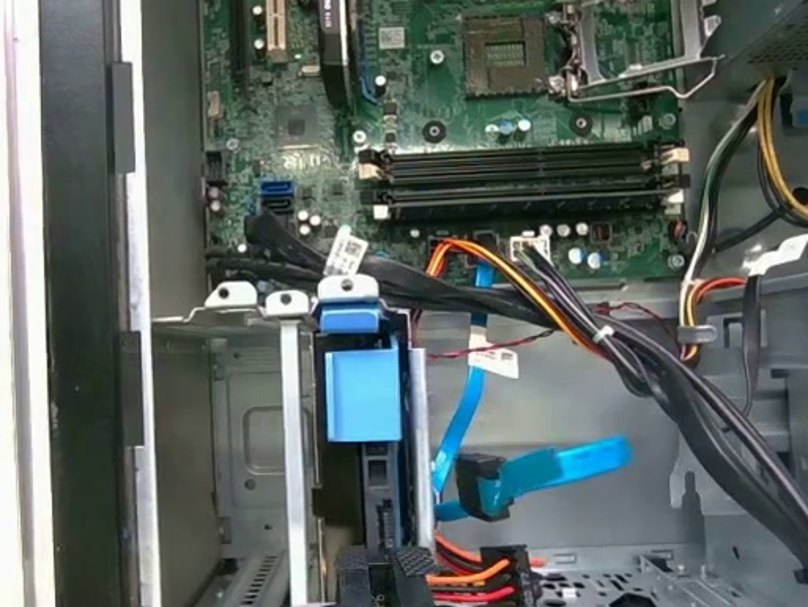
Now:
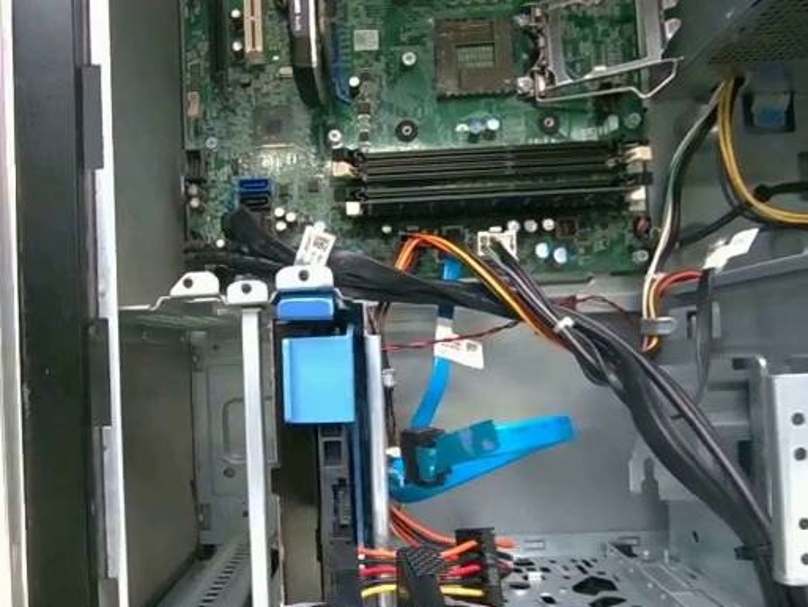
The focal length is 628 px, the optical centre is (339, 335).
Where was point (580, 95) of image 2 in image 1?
[613, 95]
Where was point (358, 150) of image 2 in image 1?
[384, 152]
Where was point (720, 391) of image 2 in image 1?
[758, 401]
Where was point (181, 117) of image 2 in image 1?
[201, 117]
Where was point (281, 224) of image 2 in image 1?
[304, 228]
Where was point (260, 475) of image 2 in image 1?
[300, 492]
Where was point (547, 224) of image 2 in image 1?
[580, 229]
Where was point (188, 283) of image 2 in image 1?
[223, 293]
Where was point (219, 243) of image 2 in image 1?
[241, 248]
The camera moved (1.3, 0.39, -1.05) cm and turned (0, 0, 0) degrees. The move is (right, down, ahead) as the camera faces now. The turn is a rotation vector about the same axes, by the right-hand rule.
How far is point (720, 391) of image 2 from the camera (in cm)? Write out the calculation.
In image 1: (758, 401)
Lens distortion: small
Without the rotation = (758, 401) rotated by (0, 0, 0) degrees = (758, 401)
Disparity in x = 758 - 720 = 38 px
Pixels from centre = 758 - 339 = 419 px
Depth = (focal length × move right - pixels from centre × move ahead) / disparity = (628 × 1.3 - 419 × (-1.05)) / 38 = (816.4 - (-439.95)) / 38 = 1256.35 / 38 = 33.1 cm
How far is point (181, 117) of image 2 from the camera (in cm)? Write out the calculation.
In image 1: (201, 117)
Lens distortion: small
Without the rotation = (201, 117) rotated by (0, 0, 0) degrees = (201, 117)
Disparity in x = 201 - 181 = 20 px
Pixels from centre = 201 - 339 = -138 px
Depth = (focal length × move right - pixels from centre × move ahead) / disparity = (628 × 1.3 - (-138) × (-1.05)) / 20 = (816.4 - 144.9) / 20 = 671.5 / 20 = 33.6 cm
